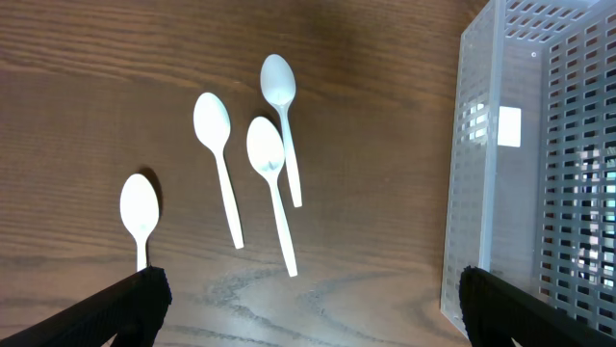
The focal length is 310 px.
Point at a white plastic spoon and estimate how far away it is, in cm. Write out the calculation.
Location: (276, 77)
Edges: (272, 55), (302, 204)
Size in pixels = sqrt((302 - 272)**2 + (204 - 55)**2) = 152 px
Physical size ~ 16.6 cm
Distance = focal length * physical size / size in pixels = 310 * 16.6 / 152 = 33.9 cm
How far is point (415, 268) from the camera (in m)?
0.337
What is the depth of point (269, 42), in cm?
34.6
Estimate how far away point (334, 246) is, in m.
0.333
